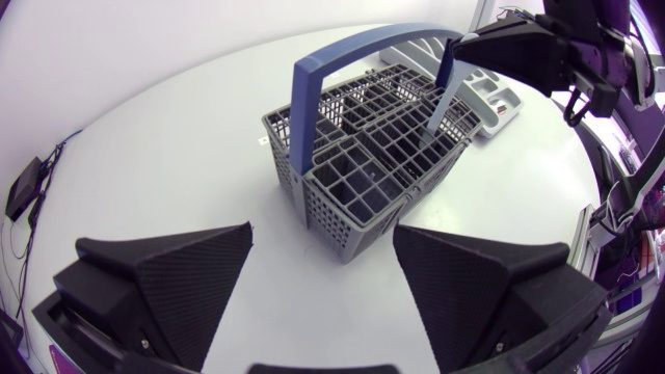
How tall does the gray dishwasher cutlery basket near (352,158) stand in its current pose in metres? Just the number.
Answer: 0.217
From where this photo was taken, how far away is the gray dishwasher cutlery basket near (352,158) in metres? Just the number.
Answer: 0.204
